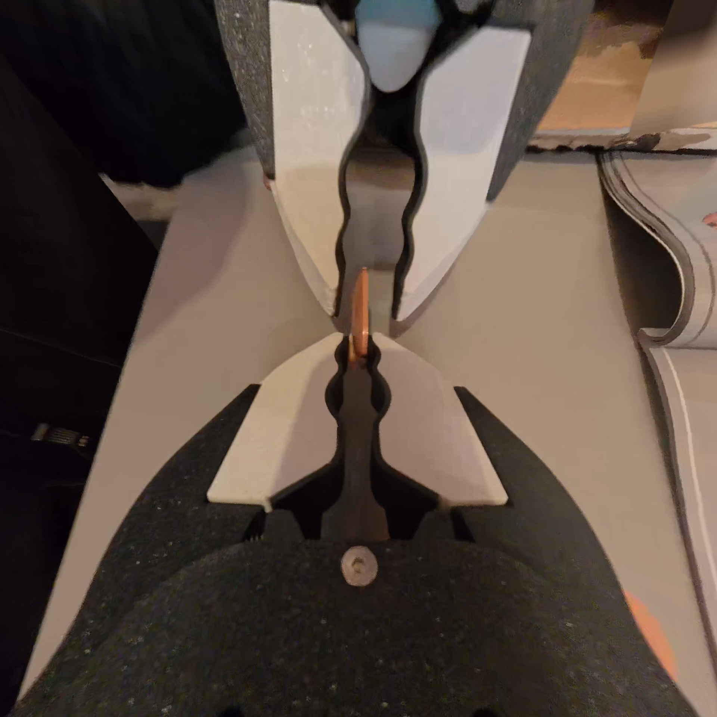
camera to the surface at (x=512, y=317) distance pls 17.3 centimeters.
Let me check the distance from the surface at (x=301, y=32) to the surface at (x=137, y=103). 21.0 centimeters.
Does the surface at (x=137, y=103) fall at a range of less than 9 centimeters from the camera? Nope.
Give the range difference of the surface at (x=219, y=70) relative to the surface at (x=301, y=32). 12.0 centimeters.
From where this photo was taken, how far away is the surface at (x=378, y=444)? 7.6 centimeters.
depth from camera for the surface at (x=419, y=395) 9.1 centimeters.
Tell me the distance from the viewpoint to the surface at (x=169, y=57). 19.2 centimeters.
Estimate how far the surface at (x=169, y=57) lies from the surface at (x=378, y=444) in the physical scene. 27.4 centimeters.
